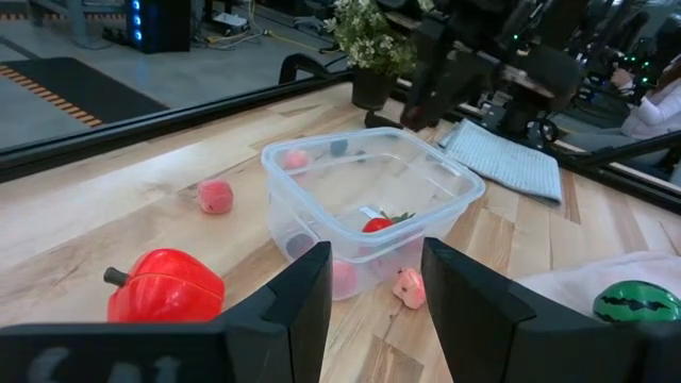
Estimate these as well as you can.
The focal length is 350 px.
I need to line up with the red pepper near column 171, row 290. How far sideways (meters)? left 0.10 m
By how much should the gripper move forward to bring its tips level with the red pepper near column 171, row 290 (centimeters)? 6 cm
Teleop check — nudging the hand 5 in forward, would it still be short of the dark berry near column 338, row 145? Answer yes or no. yes
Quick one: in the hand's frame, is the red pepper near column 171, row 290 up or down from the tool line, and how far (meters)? down 0.06 m
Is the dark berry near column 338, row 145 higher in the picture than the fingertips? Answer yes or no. yes
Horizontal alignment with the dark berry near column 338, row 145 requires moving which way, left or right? left
